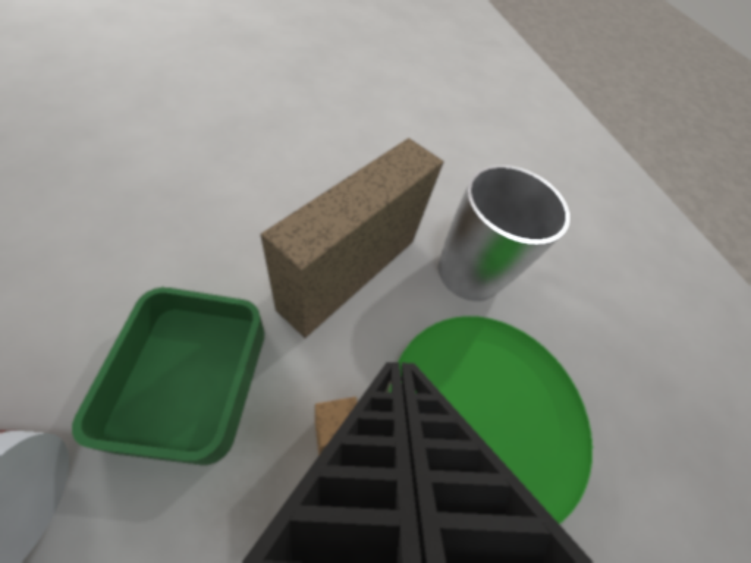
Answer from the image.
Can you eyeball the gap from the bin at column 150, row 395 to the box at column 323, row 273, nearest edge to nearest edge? approx. 15mm
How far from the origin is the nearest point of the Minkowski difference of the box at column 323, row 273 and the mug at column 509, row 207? approx. 23mm
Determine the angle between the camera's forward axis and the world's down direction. approx. 33°
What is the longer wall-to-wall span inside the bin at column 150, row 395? approx. 95mm
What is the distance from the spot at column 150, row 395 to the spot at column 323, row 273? approx. 143mm
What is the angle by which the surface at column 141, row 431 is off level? approx. 0°
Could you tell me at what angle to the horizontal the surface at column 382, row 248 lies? approx. 90°
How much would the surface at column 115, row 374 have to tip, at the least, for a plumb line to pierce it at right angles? approx. 89°
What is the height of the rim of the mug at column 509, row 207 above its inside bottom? approx. 88mm
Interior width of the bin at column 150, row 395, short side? approx. 74mm
